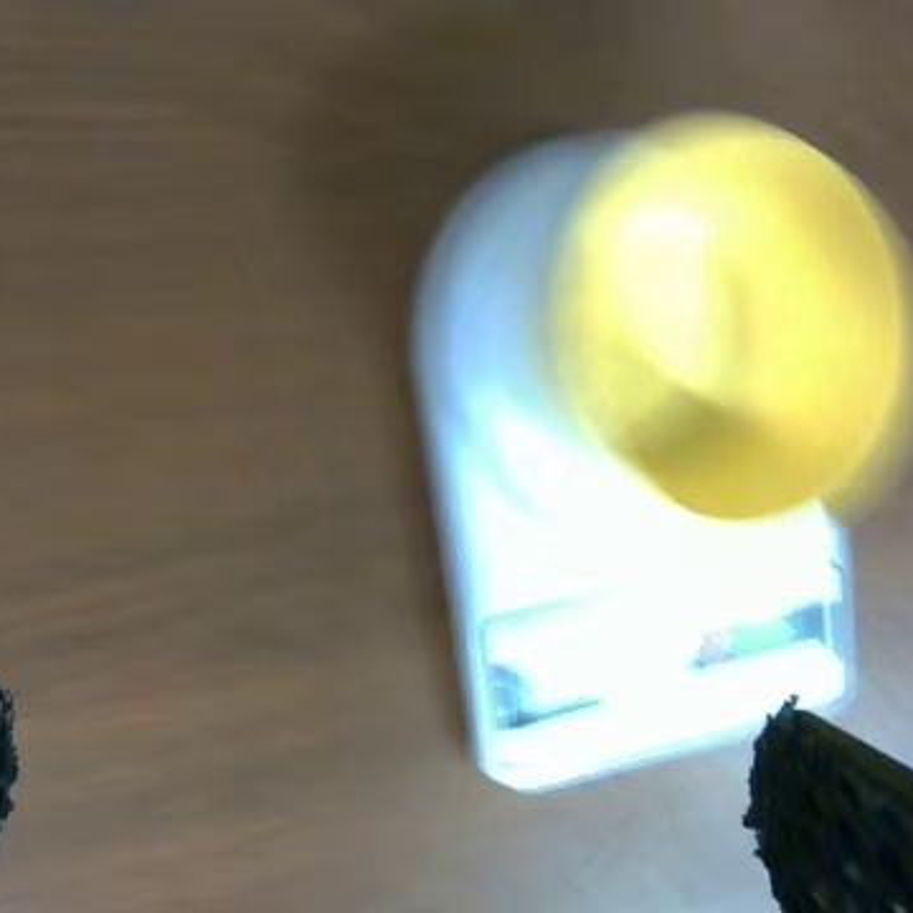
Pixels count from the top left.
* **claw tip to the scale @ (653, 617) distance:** 23 centimeters.
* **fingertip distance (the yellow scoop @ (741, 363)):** 24 centimeters.
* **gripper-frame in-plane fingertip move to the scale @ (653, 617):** 9 centimeters to the right, 11 centimeters down.
